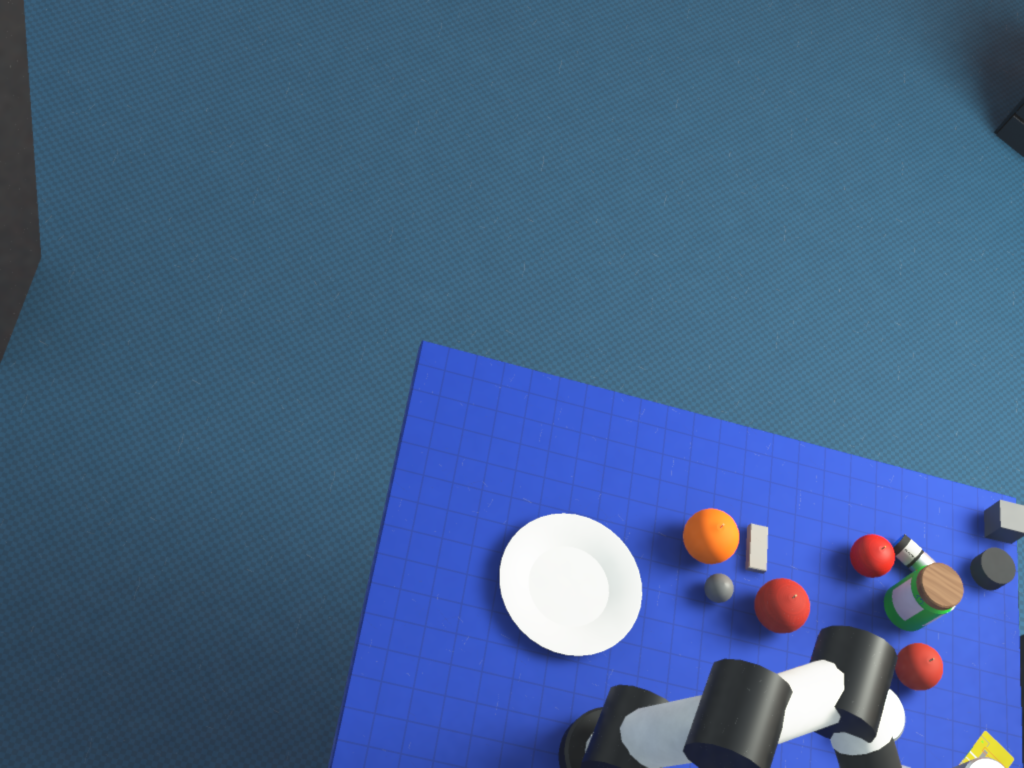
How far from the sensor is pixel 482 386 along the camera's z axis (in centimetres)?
199.5

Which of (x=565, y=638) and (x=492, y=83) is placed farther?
(x=492, y=83)

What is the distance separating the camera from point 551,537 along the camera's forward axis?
6.255ft

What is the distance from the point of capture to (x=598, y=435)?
2.01 meters

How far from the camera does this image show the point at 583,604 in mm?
1880

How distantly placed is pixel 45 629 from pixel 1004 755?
1.53 metres

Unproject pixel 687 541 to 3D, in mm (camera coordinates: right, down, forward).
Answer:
(239, 214, 1924)

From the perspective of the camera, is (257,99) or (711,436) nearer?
(711,436)

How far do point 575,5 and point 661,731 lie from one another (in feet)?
7.07

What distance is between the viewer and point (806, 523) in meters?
2.03

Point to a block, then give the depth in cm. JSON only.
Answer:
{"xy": [756, 548], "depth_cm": 197.4}

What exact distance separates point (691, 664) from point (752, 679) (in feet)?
1.26

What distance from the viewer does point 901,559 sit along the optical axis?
2.02 metres

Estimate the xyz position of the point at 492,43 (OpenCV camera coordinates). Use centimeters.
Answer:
(-4.4, -77.2, 320.6)

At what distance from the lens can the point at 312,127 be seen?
117.16 inches

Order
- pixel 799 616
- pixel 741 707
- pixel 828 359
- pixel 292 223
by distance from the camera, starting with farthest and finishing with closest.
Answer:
1. pixel 828 359
2. pixel 292 223
3. pixel 799 616
4. pixel 741 707

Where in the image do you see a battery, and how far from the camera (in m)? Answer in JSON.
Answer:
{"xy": [911, 553], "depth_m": 2.014}

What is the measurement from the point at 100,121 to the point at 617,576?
1.57m

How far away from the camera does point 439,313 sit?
285.0cm
